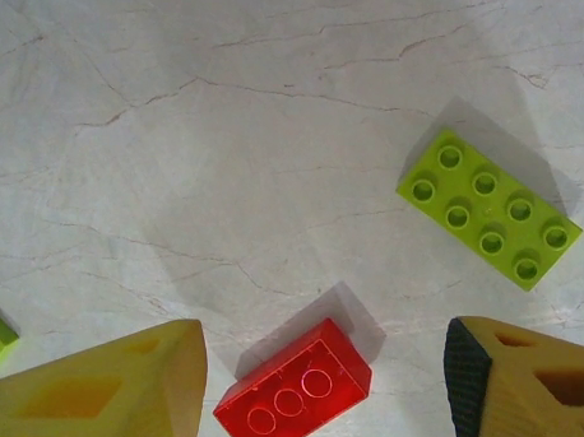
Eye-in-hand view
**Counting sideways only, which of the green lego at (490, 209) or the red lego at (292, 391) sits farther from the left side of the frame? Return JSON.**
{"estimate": "the green lego"}

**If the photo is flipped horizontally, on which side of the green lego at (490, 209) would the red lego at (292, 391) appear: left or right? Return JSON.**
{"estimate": "right"}

